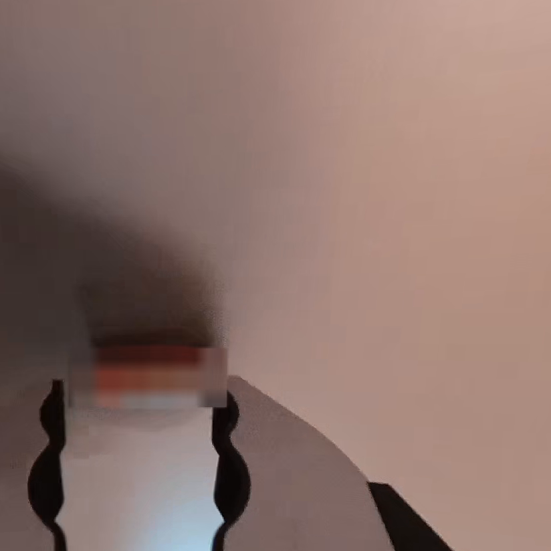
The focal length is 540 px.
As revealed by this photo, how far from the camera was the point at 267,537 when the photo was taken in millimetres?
77

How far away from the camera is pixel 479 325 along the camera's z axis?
153mm

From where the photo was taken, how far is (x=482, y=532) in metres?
0.22

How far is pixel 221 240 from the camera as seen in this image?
0.13 metres

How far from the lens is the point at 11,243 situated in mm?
119
